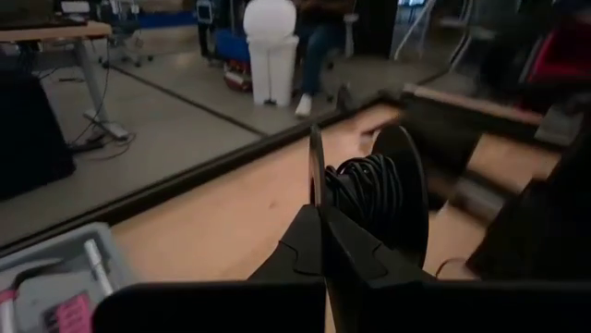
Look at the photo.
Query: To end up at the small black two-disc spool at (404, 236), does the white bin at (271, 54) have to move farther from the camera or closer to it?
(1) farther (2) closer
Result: 2
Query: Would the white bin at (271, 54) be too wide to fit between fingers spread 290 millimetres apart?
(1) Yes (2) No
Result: 1
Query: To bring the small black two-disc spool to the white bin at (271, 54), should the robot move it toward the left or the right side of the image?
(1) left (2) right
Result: 1
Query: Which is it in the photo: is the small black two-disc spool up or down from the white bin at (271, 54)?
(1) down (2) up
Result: 1
